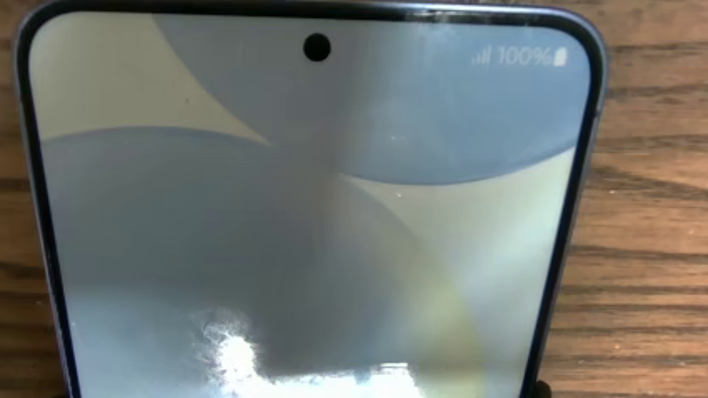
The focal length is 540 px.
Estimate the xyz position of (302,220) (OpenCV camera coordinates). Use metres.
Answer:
(-0.008, 0.003, 0.079)

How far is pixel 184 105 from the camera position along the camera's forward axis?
0.235ft

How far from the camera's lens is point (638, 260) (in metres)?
0.094

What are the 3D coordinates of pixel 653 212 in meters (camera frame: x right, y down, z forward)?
(0.048, 0.002, 0.091)

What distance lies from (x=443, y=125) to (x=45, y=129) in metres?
0.054

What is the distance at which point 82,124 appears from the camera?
0.233 feet

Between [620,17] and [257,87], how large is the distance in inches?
2.03

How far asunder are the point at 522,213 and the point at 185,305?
2.08 inches

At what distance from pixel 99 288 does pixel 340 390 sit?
4.2 centimetres

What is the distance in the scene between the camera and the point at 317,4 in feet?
0.232

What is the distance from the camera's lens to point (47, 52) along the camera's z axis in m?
0.068

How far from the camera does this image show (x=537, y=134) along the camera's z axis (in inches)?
3.11

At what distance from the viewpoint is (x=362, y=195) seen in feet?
0.257

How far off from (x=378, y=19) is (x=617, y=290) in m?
0.062

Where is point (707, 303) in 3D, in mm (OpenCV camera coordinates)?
(62, 19, 99)

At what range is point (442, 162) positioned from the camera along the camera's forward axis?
78 mm

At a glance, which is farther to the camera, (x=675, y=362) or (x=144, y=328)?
(x=675, y=362)

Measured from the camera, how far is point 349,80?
0.073 meters

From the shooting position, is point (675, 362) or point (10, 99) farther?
point (675, 362)

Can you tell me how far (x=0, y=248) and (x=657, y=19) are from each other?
102mm
